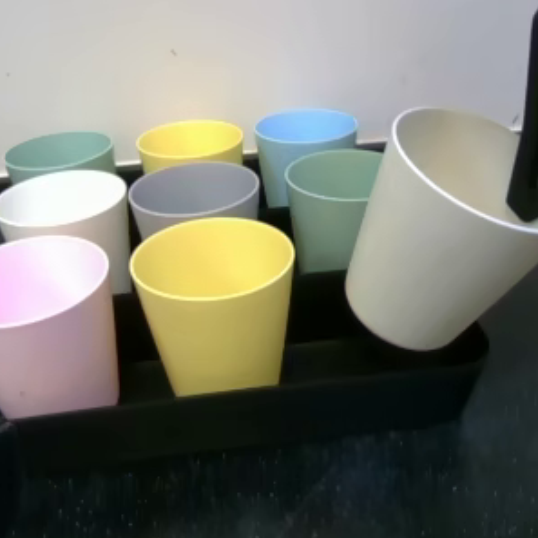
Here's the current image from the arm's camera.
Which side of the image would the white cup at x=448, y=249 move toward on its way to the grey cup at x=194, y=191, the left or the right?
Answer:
left
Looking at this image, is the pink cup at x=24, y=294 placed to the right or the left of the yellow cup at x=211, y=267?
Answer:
left
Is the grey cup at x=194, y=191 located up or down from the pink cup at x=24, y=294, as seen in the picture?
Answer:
up
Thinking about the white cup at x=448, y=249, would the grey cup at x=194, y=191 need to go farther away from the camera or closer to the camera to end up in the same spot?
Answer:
closer
